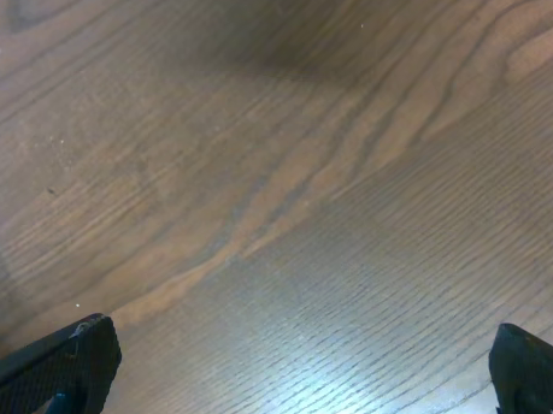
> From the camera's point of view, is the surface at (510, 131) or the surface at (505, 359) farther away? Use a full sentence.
Looking at the surface at (505, 359) and the surface at (510, 131), the one further back is the surface at (510, 131).
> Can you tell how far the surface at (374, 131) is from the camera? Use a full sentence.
The estimated depth of the surface at (374, 131) from the camera is 268 mm.
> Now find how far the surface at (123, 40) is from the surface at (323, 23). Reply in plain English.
Straight-line distance, the surface at (323, 23) to the surface at (123, 40): 151 mm.
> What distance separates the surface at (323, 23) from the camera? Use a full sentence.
Measured from the camera, the surface at (323, 23) is 274 mm away.
